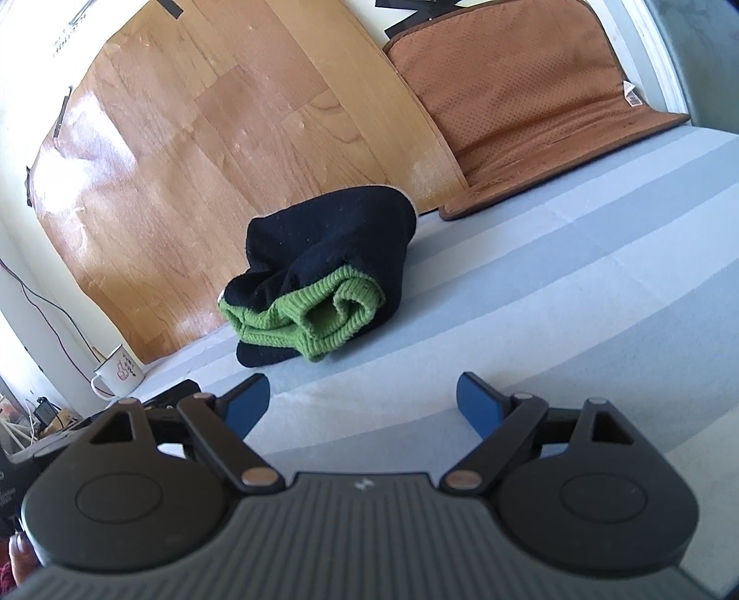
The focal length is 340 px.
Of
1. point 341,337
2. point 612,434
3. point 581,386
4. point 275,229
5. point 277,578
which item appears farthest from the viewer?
point 275,229

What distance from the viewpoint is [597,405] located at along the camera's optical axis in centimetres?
7.7

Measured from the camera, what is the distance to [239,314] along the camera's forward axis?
0.291 meters

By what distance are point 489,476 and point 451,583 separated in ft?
0.088

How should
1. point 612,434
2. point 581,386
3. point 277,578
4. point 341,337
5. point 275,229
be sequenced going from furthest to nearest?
point 275,229, point 341,337, point 581,386, point 612,434, point 277,578

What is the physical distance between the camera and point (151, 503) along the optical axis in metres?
0.044

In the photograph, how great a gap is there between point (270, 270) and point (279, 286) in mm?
38

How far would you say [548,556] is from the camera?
0.035 meters

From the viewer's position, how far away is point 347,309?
231 mm

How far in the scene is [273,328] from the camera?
277mm

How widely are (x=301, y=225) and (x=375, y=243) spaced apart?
10.2 centimetres

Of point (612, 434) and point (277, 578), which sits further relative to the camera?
point (612, 434)

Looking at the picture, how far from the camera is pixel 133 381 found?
54.7cm

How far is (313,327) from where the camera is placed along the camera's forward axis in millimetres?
239

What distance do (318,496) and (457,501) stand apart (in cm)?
2.4

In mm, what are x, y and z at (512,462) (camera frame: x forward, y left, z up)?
(64, -32, -34)

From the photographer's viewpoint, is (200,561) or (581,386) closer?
(200,561)

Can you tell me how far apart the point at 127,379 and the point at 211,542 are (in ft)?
2.230

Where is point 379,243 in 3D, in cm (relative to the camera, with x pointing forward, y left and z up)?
(25.2, -1.0, 4.6)

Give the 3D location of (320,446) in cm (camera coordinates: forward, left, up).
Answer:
(18.1, 2.6, -7.9)

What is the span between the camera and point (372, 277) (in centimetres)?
22.9

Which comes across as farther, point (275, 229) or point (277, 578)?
point (275, 229)

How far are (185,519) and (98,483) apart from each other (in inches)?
0.86
